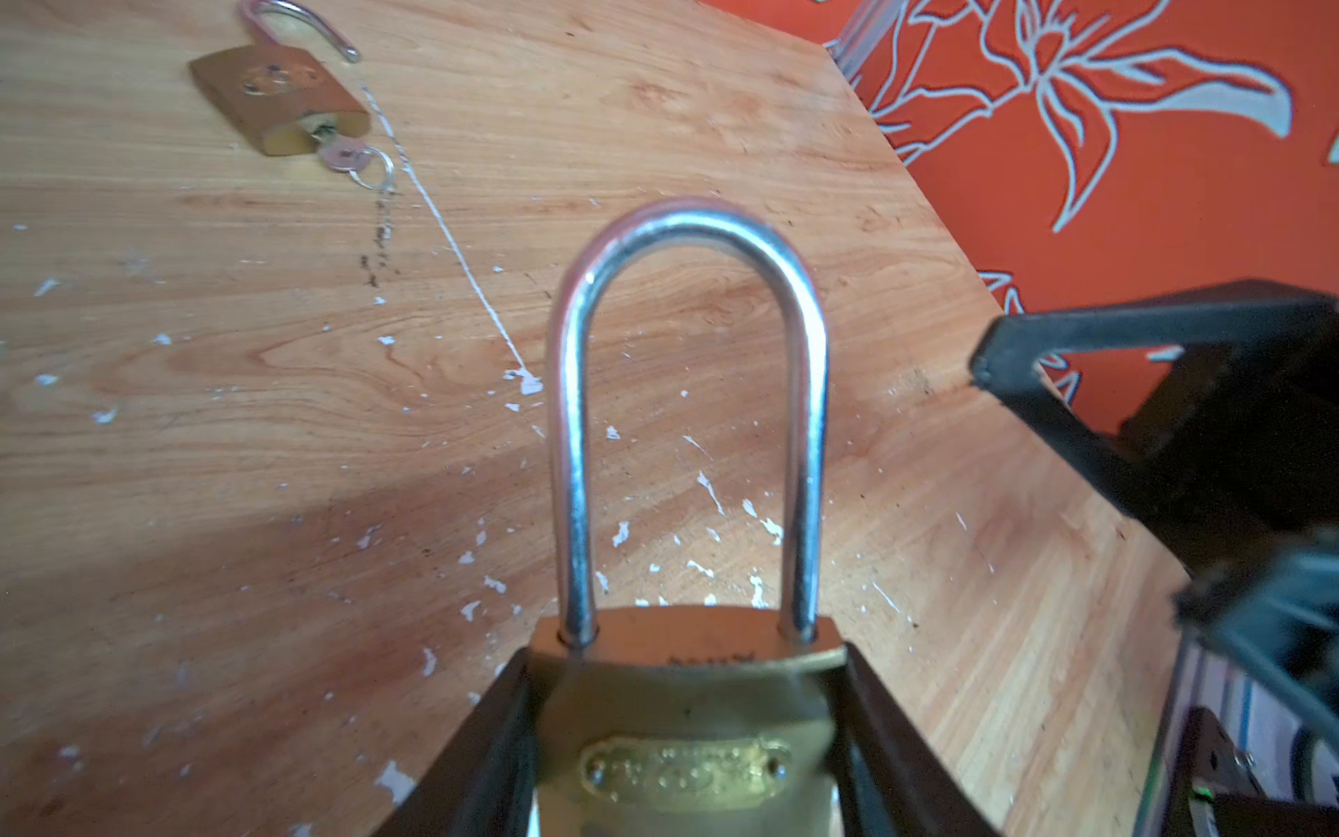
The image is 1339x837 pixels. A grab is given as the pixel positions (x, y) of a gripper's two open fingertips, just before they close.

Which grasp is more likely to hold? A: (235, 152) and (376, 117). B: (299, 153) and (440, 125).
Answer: A

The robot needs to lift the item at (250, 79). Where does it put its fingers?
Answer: [[218, 148], [377, 111]]

